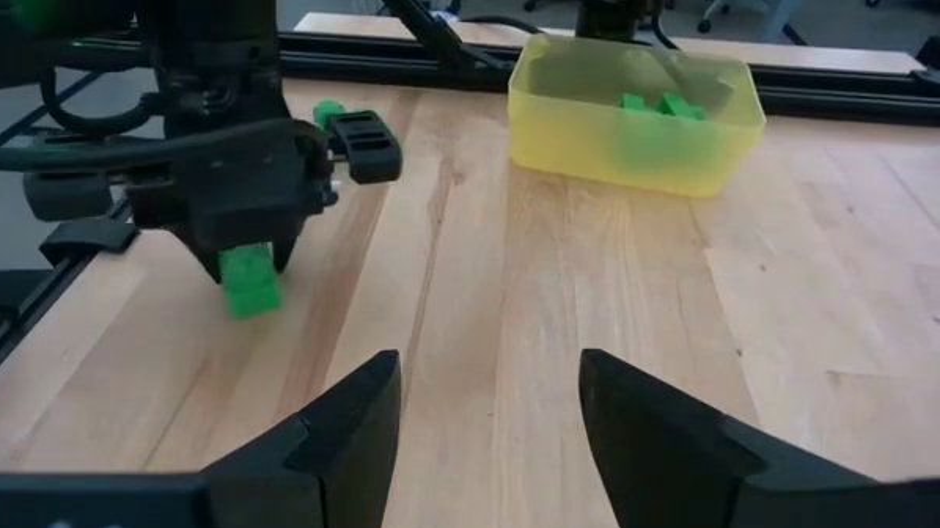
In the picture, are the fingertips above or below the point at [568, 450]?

above

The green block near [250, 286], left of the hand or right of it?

left

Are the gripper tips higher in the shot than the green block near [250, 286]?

no

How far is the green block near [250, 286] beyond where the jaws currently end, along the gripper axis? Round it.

7 inches

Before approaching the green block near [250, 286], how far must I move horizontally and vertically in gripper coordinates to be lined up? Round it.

5 inches left, then 2 inches down

